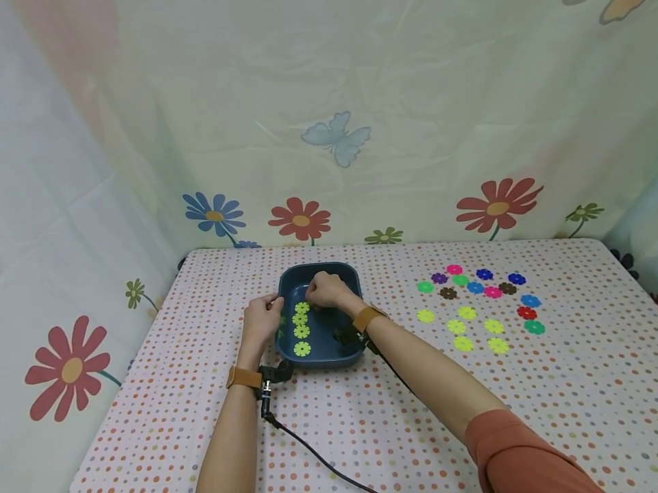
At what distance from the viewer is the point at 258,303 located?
58.7 cm

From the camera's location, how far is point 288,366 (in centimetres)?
54.7

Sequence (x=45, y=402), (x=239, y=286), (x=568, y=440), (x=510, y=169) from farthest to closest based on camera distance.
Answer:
(x=239, y=286) → (x=510, y=169) → (x=568, y=440) → (x=45, y=402)

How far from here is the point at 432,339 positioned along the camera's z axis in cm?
62.9

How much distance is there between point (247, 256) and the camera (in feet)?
2.813

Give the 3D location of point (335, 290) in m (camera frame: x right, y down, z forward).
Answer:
(0.011, 0.086, 0.580)

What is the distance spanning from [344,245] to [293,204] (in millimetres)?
196

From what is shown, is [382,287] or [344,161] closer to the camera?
[344,161]

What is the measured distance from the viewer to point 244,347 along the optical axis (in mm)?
516

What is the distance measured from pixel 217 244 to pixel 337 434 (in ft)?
1.928

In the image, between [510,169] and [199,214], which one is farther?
[199,214]

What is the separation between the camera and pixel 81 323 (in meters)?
0.524

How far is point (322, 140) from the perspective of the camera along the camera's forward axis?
0.605 m

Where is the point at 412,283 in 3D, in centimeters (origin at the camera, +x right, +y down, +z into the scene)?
(18.3, 9.0, 74.0)

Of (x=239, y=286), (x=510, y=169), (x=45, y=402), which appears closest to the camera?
(x=45, y=402)

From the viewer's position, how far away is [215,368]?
0.618 metres

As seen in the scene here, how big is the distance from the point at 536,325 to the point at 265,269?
0.577 m

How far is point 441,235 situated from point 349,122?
390 millimetres

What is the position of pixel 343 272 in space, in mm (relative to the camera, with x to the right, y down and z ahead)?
(31, 62, 716)

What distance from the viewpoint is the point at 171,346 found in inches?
26.02

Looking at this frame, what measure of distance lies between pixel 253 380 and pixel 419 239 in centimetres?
53.7

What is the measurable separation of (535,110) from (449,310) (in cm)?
41.8
